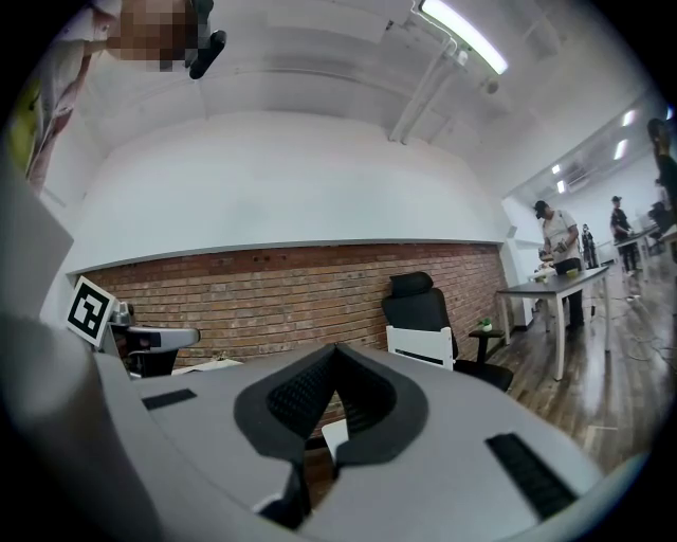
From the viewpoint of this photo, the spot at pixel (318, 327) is 38.5in away.
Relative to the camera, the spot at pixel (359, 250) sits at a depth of 47.3in.
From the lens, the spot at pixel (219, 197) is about 34.8in away.
